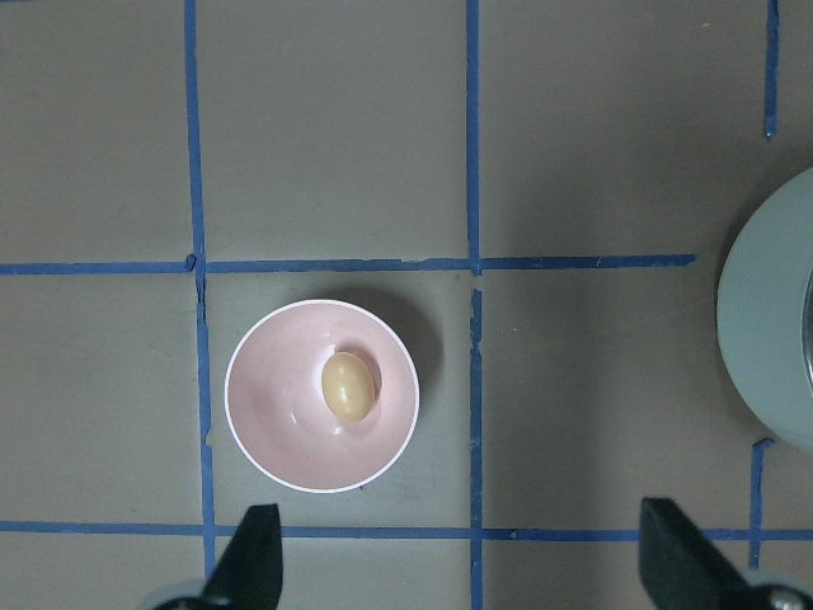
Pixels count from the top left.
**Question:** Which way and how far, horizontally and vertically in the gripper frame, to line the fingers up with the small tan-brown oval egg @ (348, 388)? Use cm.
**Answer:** Left by 6.5 cm, then down by 4.4 cm.

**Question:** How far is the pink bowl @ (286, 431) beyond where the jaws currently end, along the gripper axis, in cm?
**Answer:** 32.3 cm.

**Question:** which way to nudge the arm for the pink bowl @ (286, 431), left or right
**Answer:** Left.

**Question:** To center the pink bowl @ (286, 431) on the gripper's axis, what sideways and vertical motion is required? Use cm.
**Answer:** Left by 11.8 cm, then down by 8.3 cm.

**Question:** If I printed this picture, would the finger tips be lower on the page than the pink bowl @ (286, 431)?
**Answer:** Yes.

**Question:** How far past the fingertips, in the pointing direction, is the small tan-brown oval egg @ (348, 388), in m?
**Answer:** 0.316 m.

